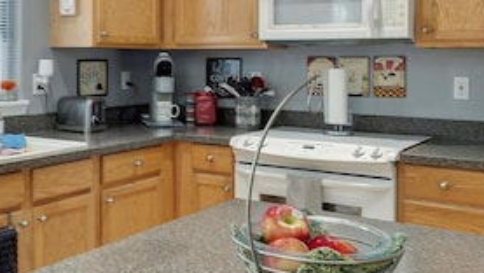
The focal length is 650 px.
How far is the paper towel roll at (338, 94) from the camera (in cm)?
335.2
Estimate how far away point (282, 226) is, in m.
1.131
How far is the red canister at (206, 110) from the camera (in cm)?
386.7
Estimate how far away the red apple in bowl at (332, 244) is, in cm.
110.5
